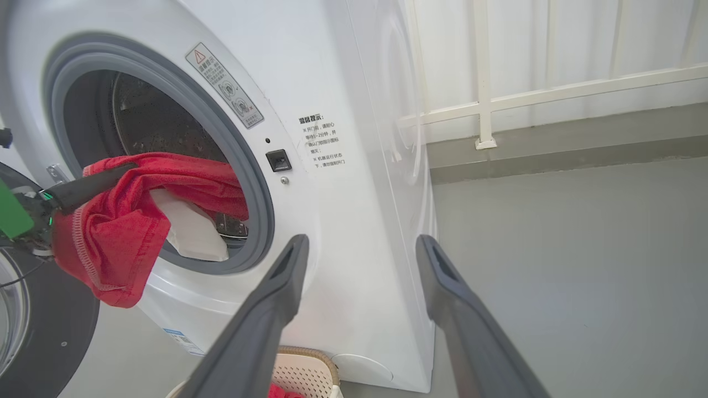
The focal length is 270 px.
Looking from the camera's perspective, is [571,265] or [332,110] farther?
[571,265]

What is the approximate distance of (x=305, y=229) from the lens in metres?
0.306

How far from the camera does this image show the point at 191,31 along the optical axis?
21.5 cm

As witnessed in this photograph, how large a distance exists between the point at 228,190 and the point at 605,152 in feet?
3.452

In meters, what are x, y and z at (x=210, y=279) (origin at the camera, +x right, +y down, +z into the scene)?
(-0.230, 0.129, 0.430)

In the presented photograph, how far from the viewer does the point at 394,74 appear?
1.112 feet

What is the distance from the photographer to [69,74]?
0.274 m

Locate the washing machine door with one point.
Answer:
(50, 332)

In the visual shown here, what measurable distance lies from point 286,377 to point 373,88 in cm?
47.5

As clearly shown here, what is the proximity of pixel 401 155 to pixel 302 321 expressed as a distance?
270 mm

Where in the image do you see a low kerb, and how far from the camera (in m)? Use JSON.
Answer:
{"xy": [552, 144], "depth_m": 0.861}

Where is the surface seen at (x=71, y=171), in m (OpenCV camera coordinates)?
(-0.398, -0.039, 0.364)

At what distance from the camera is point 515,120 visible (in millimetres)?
956

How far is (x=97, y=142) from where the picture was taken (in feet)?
1.231

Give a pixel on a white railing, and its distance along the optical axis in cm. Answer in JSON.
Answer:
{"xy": [552, 89], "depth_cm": 81.1}

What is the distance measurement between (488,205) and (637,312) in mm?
421

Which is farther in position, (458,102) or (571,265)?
(458,102)

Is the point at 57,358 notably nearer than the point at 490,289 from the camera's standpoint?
Yes

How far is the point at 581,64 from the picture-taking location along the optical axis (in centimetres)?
78.5

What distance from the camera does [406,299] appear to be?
309 mm
